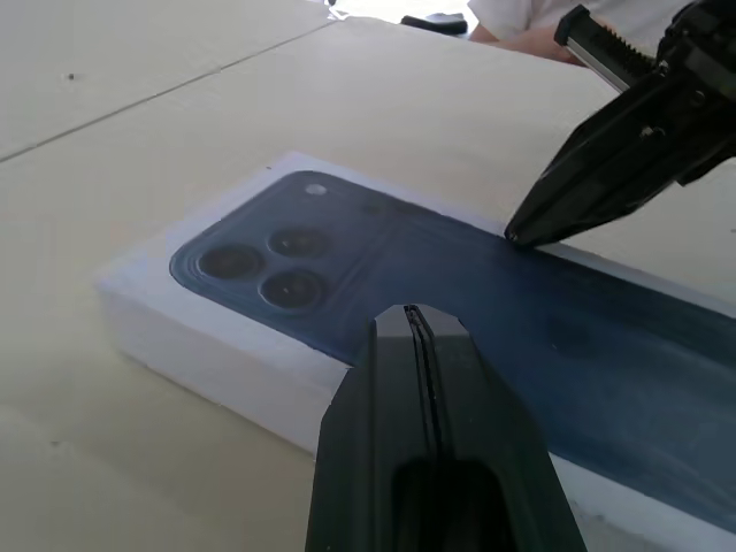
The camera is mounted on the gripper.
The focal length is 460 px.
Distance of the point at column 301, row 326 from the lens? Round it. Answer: 4 in
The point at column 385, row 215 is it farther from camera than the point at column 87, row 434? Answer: Yes
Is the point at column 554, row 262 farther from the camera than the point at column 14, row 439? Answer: Yes
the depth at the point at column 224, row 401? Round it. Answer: 4 in
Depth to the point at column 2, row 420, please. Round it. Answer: 4 in
